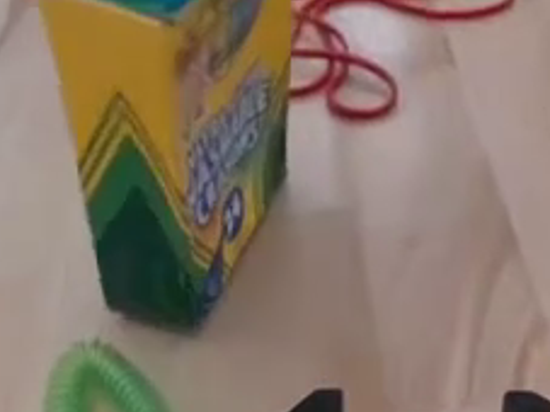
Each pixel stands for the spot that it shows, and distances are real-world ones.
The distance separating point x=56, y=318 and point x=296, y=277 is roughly 6.8cm.
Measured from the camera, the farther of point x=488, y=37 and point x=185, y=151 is point x=488, y=37.
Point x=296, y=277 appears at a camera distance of 22.8cm.
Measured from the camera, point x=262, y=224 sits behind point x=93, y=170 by 6.3cm.
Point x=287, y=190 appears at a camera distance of 25.8cm.
